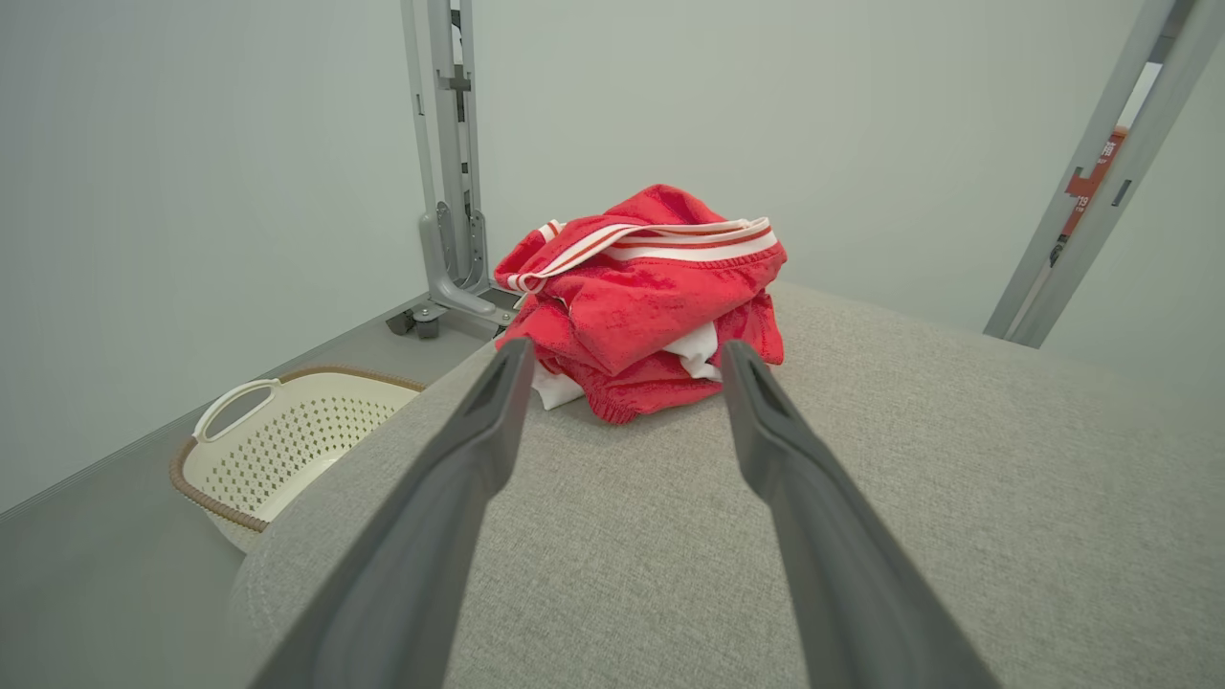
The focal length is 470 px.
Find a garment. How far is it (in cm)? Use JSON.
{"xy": [647, 301], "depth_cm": 25.3}
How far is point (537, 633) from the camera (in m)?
0.20
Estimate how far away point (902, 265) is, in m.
0.73
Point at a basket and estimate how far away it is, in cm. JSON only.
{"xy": [278, 446], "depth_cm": 65.8}
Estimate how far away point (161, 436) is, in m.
0.64
